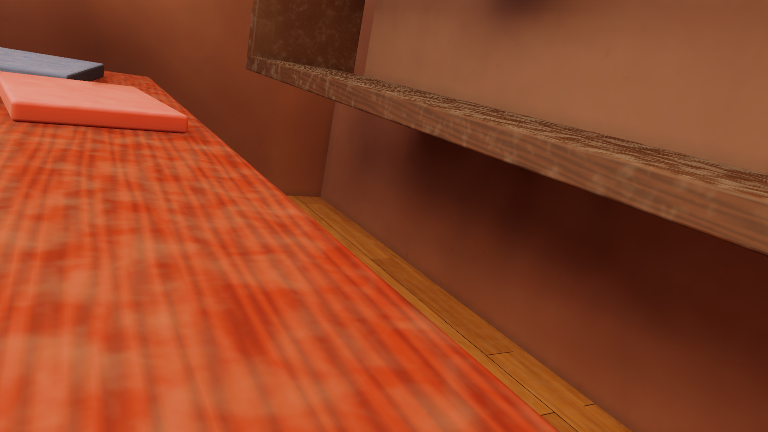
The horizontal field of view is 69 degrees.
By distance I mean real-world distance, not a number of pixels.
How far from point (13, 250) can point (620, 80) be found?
127.9 cm

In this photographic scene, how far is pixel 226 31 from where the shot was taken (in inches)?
121.32

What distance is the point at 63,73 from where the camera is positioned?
111.0cm

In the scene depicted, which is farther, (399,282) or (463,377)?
(399,282)

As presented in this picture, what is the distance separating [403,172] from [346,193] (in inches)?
25.18

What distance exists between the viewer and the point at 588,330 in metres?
1.81

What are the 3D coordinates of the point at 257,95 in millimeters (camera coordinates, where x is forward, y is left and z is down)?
(3272, 738, -703)

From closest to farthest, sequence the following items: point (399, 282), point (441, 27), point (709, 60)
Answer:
point (709, 60) < point (441, 27) < point (399, 282)

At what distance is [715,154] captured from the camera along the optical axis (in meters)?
1.12

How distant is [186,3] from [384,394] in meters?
3.09

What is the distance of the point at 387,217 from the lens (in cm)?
292.4

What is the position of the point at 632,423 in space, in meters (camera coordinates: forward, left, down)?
(1.663, -0.737, 0.615)

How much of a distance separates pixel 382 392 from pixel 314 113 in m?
3.29

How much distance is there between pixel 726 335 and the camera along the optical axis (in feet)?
4.71

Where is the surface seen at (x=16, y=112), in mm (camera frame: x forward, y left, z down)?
(765, 501, -141)

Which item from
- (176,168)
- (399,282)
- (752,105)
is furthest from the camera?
(399,282)

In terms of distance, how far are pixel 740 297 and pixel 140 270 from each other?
1484 mm

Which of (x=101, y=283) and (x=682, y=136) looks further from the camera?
(x=682, y=136)

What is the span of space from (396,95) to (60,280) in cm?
104.8

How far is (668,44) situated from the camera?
1213mm

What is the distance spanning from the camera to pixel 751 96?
106.5cm

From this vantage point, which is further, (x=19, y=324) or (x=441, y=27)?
(x=441, y=27)

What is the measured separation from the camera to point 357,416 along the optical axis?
27.5cm
